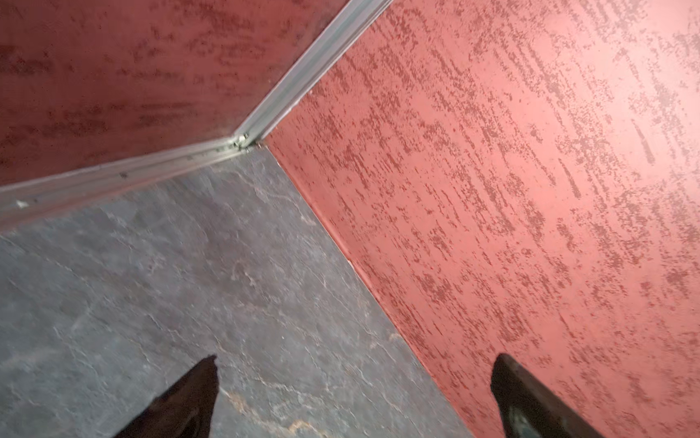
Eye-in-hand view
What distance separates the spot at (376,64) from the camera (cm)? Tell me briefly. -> I'd say 43.2cm.
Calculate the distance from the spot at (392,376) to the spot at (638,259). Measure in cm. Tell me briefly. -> Best guess: 42.1cm.
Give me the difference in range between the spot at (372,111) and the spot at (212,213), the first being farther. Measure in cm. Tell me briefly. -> Around 9.4cm deeper.
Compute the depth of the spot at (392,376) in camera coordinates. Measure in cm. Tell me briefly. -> 50.0cm or so.
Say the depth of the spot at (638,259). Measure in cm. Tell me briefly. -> Estimated at 40.6cm.
